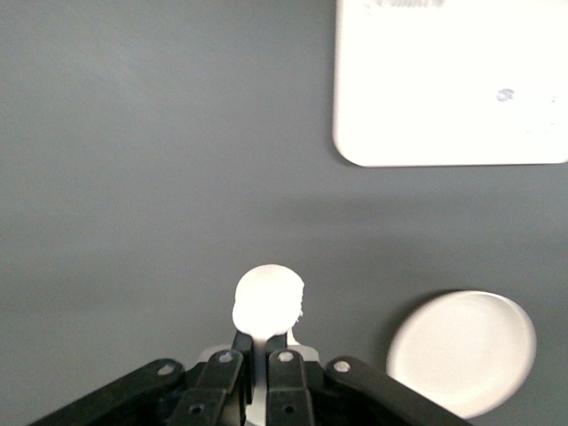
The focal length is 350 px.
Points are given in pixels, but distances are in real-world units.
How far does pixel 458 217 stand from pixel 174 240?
1.146 feet

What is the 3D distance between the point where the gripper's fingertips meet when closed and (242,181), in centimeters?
25.3

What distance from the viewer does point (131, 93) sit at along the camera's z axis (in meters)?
0.36

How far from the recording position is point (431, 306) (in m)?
0.44

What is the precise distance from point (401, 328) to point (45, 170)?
47.0 centimetres

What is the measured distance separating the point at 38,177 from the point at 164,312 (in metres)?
0.21

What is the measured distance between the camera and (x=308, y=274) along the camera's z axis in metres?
0.43

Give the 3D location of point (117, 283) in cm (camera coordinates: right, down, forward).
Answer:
(-20.1, 7.9, 40.7)

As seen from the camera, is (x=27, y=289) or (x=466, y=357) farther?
(x=466, y=357)

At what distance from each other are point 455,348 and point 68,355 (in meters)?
0.51

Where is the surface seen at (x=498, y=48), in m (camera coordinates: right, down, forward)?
(0.238, -0.189, 0.383)

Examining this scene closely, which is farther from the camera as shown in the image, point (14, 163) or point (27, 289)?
point (27, 289)

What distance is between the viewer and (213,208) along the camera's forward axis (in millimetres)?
396

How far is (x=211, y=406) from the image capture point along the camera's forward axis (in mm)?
87

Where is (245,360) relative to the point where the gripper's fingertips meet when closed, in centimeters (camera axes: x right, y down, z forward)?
(-0.5, -0.9, -3.8)

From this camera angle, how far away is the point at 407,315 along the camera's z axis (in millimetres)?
458

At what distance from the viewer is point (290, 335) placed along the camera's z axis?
15.1 cm

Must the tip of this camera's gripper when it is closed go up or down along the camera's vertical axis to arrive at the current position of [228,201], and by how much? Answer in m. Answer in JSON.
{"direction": "up", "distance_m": 0.079}

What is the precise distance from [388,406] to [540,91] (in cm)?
45.4

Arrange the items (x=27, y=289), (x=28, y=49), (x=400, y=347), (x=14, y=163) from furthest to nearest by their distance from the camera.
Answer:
(x=400, y=347)
(x=27, y=289)
(x=14, y=163)
(x=28, y=49)

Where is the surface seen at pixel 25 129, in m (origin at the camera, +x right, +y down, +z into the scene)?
(-0.273, -0.092, 0.356)

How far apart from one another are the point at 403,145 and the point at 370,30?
0.426 feet

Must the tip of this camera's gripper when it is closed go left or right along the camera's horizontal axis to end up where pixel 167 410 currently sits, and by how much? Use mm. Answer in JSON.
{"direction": "left", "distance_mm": 27}

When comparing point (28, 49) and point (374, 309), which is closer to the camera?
point (28, 49)

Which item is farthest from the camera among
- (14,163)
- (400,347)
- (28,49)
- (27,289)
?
(400,347)

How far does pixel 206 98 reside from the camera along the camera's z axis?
0.37 metres

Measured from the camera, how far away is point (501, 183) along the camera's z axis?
0.42 meters
